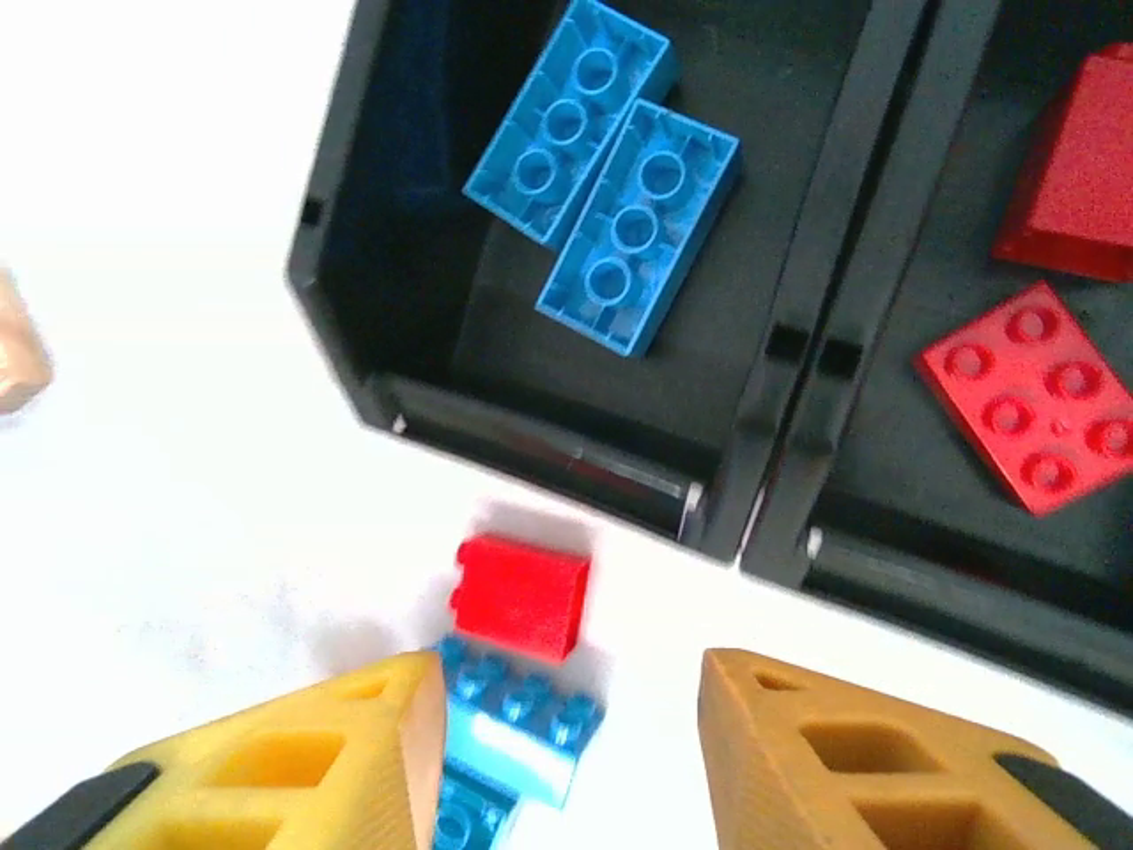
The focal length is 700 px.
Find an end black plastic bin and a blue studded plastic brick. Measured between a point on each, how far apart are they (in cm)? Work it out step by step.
End black plastic bin: at (418, 287), depth ≈ 20.3 cm
Blue studded plastic brick: at (670, 172), depth ≈ 19.6 cm
Difference across the image ≈ 7.9 cm
Depth difference = 20.3 - 19.6 = 0.7 cm
Total distance = √(difference across the image² + depth difference²) = √(7.9² + 0.7²) = 7.9 cm
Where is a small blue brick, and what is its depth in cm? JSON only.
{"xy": [517, 735], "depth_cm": 20.3}
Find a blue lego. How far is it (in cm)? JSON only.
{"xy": [473, 810], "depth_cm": 22.2}
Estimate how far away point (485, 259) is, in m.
0.231
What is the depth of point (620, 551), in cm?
22.4
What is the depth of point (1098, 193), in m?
0.149
